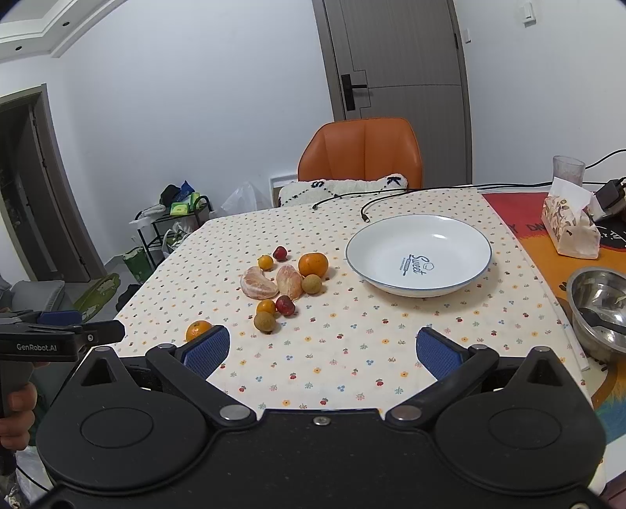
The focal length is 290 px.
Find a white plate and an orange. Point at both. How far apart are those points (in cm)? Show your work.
White plate: pixel (416, 255), depth: about 43.1 cm
Orange: pixel (312, 262), depth: about 41.6 cm
Difference across the image: about 15.8 cm
Depth difference = 43.1 - 41.6 = 1.5 cm
Distance = sqrt(difference across the image^2 + depth difference^2) = sqrt(15.8^2 + 1.5^2) = 15.9 cm
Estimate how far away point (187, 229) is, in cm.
193.6
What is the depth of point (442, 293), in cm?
32.2
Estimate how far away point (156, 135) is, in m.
1.814
